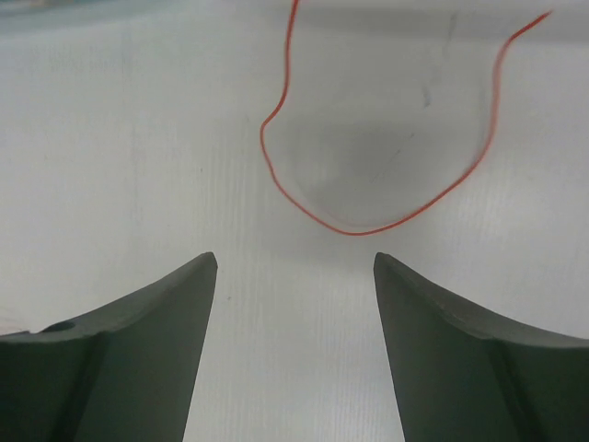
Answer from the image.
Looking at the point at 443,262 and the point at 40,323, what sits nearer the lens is the point at 443,262.
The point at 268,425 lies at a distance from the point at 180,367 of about 9.5 inches.
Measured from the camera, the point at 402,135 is 9.8 inches away.
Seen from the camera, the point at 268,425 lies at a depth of 12.2 inches.
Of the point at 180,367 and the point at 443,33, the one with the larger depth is the point at 443,33.
